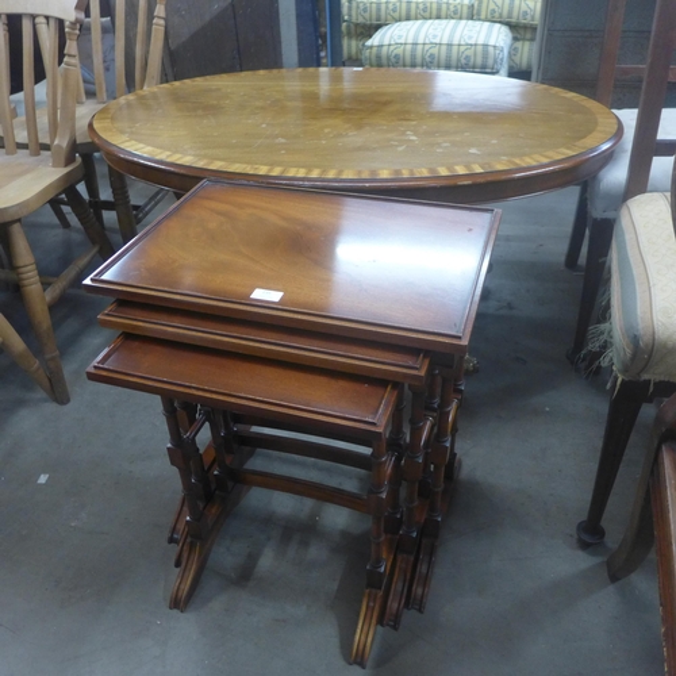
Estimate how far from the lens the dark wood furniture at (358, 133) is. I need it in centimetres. Roughly 176.7cm from the viewpoint.
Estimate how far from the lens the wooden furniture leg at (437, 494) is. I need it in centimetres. Roughly 162.6cm from the viewpoint.
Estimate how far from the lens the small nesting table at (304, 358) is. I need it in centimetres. Roughly 129.7cm from the viewpoint.
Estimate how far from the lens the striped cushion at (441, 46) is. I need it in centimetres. Roughly 339.6cm from the viewpoint.
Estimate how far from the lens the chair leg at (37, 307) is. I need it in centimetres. Roughly 199.2cm from the viewpoint.
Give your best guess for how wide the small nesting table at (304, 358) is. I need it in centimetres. 54.9cm wide.
